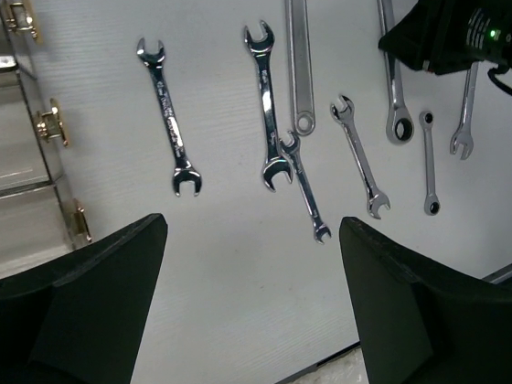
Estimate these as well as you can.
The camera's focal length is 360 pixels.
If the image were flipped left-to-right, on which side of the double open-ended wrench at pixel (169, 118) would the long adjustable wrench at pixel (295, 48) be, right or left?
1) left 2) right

1

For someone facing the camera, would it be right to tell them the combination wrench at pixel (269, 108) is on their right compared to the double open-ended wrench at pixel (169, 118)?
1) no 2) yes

1

